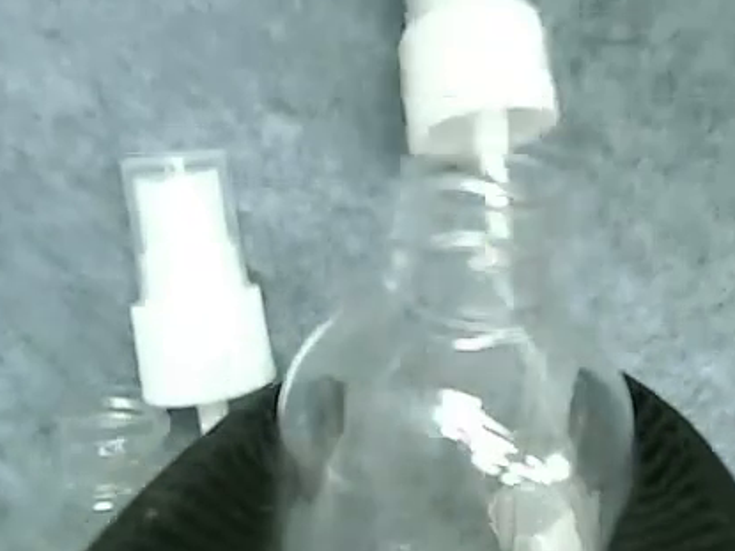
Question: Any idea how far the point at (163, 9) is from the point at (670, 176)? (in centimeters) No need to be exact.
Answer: Close to 9 centimeters.

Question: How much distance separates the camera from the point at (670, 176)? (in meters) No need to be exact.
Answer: Roughly 0.14 meters.

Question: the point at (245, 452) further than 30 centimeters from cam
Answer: no

